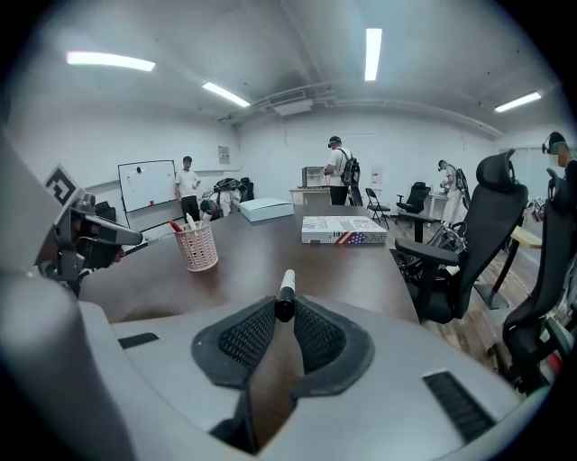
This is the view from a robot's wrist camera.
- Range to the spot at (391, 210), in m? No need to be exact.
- The spot at (391, 210) sits about 3.06 m away.
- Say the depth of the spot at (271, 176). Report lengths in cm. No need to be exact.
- 421 cm from the camera.
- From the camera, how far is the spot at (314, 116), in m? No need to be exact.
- Somewhere near 3.18 m.
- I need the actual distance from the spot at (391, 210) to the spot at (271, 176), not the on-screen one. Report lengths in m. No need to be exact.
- I get 3.66 m.
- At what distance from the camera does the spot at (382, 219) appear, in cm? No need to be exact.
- About 299 cm from the camera.
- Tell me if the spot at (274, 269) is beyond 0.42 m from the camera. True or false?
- false
